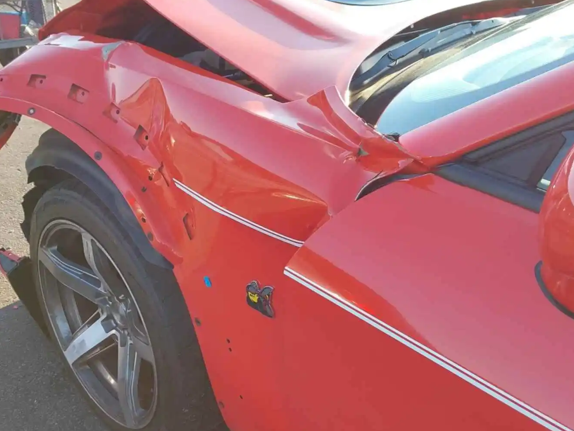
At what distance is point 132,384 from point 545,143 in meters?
1.48

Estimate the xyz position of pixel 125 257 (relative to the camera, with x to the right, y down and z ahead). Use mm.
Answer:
(-478, 123, 1751)

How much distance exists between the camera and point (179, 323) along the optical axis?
1.71 metres

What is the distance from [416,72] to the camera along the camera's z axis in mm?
1661

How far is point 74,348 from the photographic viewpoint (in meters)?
2.19

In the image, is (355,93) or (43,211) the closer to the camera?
(355,93)

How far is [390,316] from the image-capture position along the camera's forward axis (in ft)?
3.56

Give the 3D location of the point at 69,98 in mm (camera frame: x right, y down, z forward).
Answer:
(-675, -361, 1837)

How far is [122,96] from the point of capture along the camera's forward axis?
5.58 ft

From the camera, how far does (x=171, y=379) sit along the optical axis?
1.77 meters

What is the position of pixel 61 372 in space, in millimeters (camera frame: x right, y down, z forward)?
(-961, 667, 2492)

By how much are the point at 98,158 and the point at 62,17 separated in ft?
2.65

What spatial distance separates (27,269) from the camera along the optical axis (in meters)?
2.49

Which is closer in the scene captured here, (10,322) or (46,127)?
(10,322)

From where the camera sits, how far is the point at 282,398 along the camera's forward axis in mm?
1382

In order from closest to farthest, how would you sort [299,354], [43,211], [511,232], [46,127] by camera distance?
[511,232], [299,354], [43,211], [46,127]

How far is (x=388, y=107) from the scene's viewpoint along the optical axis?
1.50 m

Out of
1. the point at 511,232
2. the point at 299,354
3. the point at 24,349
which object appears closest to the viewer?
the point at 511,232

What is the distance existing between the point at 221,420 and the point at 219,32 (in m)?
1.19

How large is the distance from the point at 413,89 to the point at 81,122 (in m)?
0.96

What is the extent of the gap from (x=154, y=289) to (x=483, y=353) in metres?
1.00

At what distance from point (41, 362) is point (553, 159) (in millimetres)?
2230

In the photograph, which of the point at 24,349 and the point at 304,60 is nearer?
the point at 304,60
